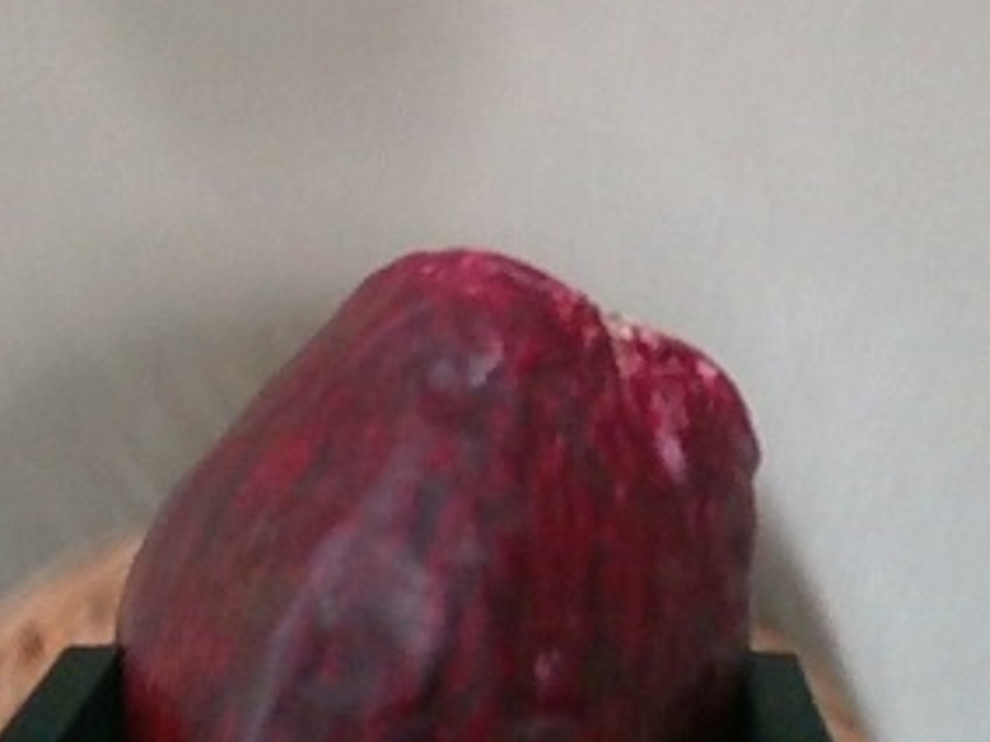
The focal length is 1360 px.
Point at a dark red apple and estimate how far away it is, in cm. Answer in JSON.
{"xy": [428, 631], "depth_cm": 13.0}
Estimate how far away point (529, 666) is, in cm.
13.1
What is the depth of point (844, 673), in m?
0.338
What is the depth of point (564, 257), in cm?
30.8
